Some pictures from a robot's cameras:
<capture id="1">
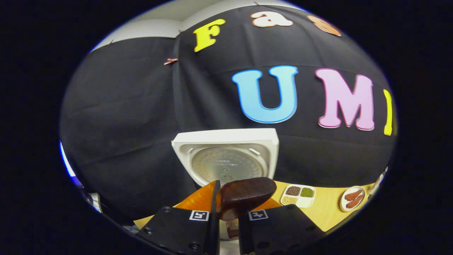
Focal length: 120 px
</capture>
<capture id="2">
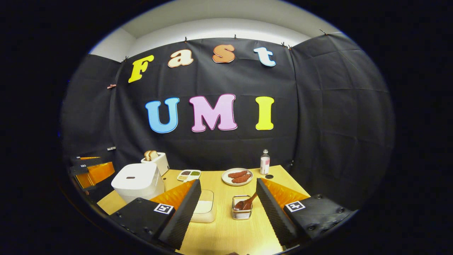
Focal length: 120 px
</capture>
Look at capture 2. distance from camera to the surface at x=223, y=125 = 87.8cm
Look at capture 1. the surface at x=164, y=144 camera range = 81.4cm
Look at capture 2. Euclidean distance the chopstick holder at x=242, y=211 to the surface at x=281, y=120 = 85.1cm
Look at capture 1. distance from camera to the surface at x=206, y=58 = 60.5cm
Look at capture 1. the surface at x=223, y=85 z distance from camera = 60.2cm
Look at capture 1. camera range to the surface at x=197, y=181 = 31.0cm
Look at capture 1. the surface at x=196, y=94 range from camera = 70.1cm
